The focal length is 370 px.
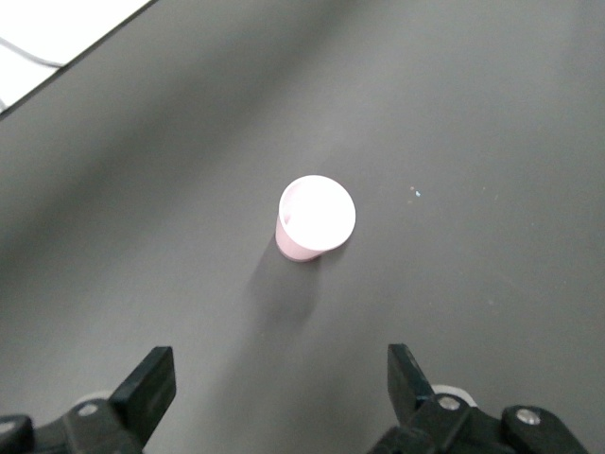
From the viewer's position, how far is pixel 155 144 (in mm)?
418

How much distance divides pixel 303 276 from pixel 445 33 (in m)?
0.496

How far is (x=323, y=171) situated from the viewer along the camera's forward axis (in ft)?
1.510

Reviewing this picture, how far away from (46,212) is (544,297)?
59.5cm

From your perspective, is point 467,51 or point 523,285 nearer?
point 523,285

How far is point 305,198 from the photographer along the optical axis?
0.375 m

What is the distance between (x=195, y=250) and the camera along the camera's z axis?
387mm

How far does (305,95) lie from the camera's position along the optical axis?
0.494 metres

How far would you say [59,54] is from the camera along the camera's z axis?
0.424 metres

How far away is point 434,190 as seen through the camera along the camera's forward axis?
1.622ft

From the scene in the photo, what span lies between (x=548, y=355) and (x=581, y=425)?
0.266 feet

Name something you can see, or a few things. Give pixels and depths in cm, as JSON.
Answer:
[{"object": "cup", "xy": [317, 218], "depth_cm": 38.2}]

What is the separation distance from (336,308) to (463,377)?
0.549 feet

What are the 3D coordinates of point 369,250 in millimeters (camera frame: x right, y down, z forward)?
(76, 23, 439)

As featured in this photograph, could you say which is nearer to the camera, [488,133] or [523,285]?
[523,285]

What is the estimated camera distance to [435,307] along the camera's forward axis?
17.11 inches

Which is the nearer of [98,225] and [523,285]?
[98,225]

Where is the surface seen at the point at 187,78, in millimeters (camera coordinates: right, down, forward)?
(-148, -191, 458)
